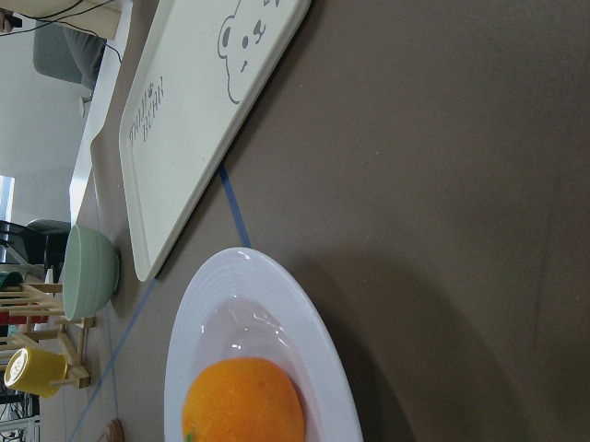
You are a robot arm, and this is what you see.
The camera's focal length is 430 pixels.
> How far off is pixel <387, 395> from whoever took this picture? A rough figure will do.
That's 200 mm.
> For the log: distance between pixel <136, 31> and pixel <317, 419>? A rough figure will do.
Around 589 mm, point to point.
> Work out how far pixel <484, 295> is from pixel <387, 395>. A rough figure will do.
It comes to 70 mm.
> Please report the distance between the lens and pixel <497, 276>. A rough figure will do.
It's about 162 mm away.
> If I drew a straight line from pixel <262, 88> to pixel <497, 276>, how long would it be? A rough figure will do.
roughly 213 mm
